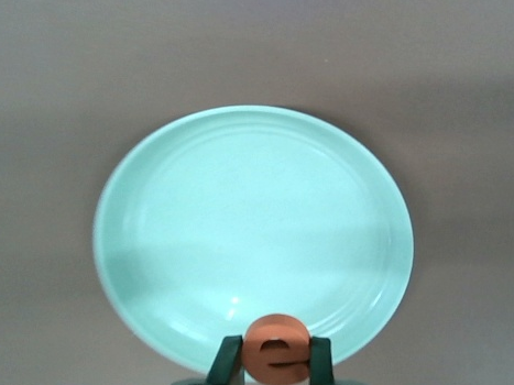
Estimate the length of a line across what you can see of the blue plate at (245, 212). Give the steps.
Real size ≈ 19.6 cm
Edges: (93, 247), (411, 225)
Size in the image = √((411 − 93)² + (247 − 225)²) = 319 px
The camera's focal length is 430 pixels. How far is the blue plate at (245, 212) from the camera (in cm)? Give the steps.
Depth = focal length × real size ÷ size in the image = 430 × 19.6 ÷ 319 = 26.4 cm
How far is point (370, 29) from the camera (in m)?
0.238
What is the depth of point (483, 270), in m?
0.306
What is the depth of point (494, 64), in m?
0.248
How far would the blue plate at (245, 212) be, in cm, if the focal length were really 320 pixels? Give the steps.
Depth = focal length × real size ÷ size in the image = 320 × 19.6 ÷ 319 = 19.7 cm
